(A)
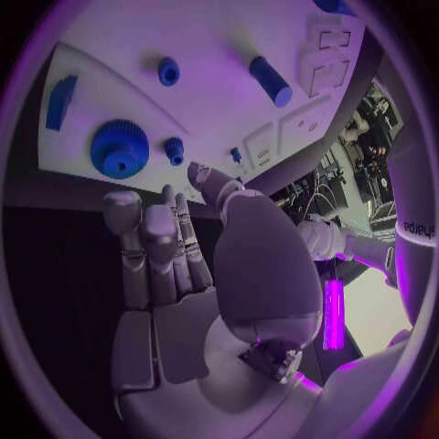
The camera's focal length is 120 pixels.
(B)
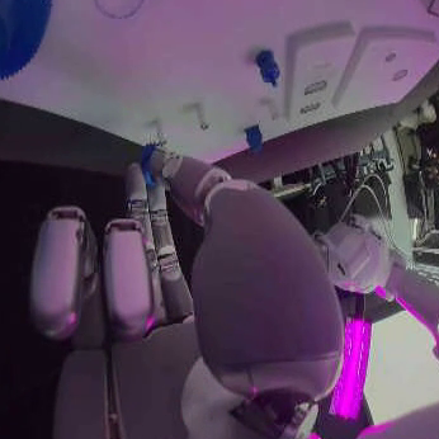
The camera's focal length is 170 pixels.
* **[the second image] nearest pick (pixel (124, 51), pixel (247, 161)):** Pixel (124, 51)
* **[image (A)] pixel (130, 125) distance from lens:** 8.3 cm
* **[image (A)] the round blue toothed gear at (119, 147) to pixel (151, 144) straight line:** 4.2 cm
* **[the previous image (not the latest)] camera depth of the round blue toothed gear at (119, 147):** 8.0 cm
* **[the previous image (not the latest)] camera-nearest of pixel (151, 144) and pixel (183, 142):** Pixel (151, 144)
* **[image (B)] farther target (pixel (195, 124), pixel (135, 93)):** Pixel (195, 124)
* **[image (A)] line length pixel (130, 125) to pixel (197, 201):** 23.4 cm
